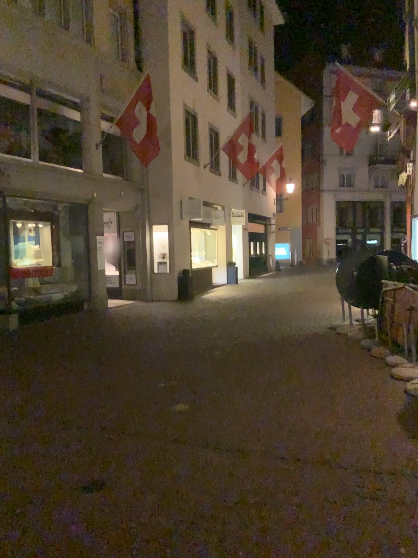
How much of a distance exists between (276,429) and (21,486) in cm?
188

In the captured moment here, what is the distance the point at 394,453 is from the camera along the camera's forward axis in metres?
3.06

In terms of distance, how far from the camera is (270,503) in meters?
2.66

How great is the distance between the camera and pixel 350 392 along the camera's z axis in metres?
4.30

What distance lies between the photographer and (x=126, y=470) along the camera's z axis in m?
3.21

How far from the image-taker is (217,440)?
355 cm

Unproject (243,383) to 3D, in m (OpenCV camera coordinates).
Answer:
(0.37, 1.15, 4.85)

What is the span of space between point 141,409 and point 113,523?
1.76 m

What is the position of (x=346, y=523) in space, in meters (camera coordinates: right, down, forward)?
(0.72, 1.30, 2.41)

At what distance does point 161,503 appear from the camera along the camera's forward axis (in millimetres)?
2773

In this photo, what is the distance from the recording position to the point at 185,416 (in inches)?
162

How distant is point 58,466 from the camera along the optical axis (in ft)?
11.1

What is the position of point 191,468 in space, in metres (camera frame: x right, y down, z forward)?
(-0.11, 1.32, 3.15)

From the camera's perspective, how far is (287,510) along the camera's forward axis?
258cm
